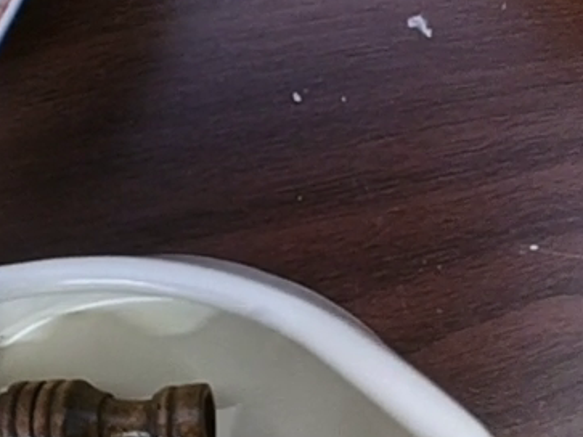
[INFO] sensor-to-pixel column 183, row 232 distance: 4.4 inches
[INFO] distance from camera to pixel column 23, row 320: 3.9 inches
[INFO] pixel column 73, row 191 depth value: 4.4 inches
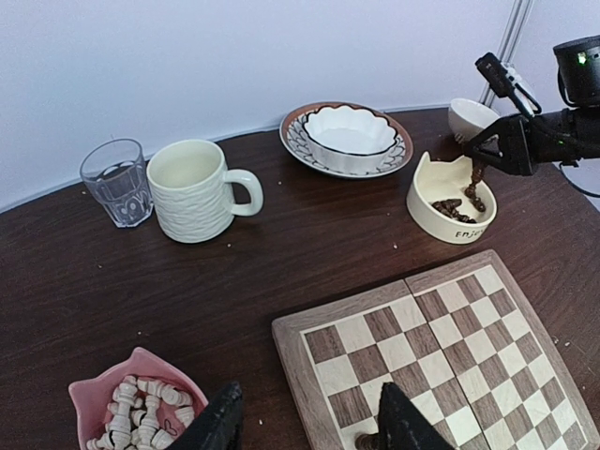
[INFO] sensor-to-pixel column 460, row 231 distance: 14.5 inches
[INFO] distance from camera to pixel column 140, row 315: 11.7 inches
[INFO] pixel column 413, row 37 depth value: 20.2 inches
